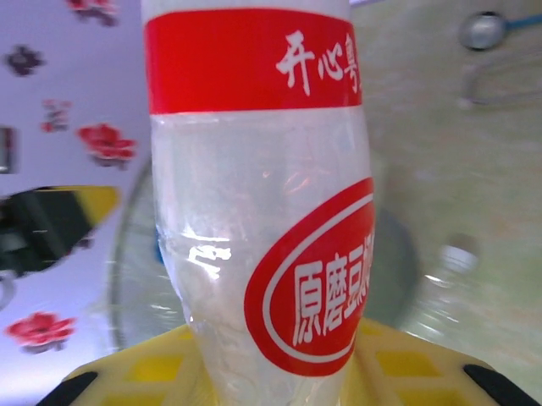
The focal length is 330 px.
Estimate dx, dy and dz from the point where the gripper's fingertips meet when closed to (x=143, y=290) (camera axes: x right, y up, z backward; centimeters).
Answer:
(-15.1, -6.4, -28.4)

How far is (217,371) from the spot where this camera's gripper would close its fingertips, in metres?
0.028

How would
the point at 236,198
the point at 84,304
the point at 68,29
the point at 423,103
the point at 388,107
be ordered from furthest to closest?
the point at 84,304 → the point at 68,29 → the point at 388,107 → the point at 423,103 → the point at 236,198

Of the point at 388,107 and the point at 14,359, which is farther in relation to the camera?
the point at 14,359

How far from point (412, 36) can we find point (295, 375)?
58.0 cm

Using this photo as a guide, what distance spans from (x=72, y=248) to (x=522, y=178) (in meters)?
0.462

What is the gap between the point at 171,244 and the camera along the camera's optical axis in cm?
6.9

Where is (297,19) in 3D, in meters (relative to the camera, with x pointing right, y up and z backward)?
(0.005, 0.034, -0.061)

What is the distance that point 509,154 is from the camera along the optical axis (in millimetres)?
382

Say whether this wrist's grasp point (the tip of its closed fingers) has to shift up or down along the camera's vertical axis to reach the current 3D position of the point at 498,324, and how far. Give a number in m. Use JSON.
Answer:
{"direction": "down", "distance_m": 0.092}

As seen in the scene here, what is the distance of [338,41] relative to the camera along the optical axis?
6.6 cm

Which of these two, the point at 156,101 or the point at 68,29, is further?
the point at 68,29

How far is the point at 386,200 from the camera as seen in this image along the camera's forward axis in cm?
47.1

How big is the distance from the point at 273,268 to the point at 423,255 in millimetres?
405

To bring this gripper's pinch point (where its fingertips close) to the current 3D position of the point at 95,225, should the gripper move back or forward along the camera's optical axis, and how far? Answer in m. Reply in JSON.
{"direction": "forward", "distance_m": 0.188}

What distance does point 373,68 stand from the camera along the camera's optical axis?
54.9 centimetres

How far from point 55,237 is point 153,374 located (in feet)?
0.803

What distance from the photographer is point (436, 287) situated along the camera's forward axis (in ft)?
1.288

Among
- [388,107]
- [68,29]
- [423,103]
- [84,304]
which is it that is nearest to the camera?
[423,103]

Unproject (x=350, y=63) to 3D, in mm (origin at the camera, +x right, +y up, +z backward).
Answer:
(16, 30, -70)

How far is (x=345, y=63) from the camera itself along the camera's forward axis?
68mm

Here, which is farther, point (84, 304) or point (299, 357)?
point (84, 304)

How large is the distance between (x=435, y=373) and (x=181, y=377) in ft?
0.157

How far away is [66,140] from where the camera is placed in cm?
63.4

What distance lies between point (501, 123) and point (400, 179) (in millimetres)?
136

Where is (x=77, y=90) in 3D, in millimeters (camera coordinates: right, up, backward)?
(-379, 220, -632)

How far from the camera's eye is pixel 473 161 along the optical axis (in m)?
0.405
